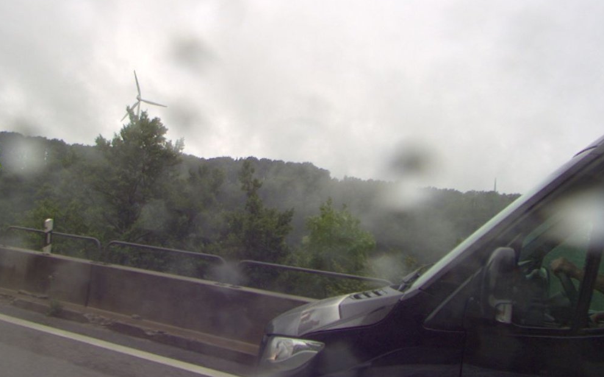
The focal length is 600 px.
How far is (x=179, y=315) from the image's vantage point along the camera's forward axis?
28.4 feet

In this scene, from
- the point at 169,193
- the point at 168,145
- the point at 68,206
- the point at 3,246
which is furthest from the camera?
the point at 168,145

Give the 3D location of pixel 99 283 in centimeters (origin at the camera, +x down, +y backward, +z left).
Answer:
(147, -934, 329)

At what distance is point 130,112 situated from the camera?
22.5 m

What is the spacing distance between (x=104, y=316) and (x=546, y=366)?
7.28 metres

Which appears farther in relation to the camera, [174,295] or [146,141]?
[146,141]

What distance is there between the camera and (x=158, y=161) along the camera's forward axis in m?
20.3

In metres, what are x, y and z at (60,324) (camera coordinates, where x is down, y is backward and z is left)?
(1.93, -8.42, 3.59)

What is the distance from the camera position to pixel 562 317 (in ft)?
8.03

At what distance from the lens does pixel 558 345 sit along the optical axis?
8.02 feet

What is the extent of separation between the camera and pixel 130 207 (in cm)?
1956

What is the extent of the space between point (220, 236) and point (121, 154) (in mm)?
5500

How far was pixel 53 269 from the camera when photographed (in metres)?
9.78

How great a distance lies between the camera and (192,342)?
307 inches

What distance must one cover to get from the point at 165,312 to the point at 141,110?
14319 mm

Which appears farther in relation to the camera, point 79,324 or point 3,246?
point 3,246

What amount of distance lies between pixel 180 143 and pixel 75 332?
13520mm

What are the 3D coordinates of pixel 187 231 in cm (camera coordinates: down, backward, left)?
(129, -1895, 369)

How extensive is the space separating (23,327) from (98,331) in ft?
3.29

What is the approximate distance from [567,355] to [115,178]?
1801cm

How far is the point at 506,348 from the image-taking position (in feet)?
8.46

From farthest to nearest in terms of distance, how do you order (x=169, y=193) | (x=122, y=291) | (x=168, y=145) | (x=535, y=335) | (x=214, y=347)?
1. (x=168, y=145)
2. (x=169, y=193)
3. (x=122, y=291)
4. (x=214, y=347)
5. (x=535, y=335)
